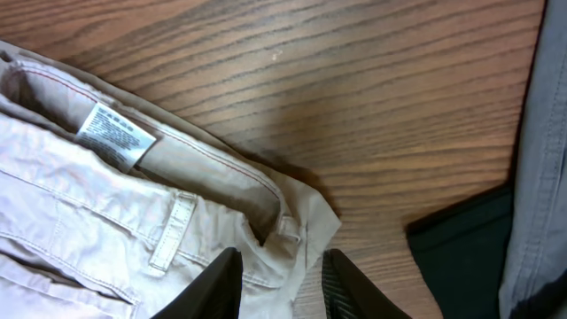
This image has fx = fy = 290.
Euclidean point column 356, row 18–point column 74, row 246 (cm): 24.0
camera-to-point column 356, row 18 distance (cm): 18.0
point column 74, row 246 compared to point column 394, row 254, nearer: point column 74, row 246
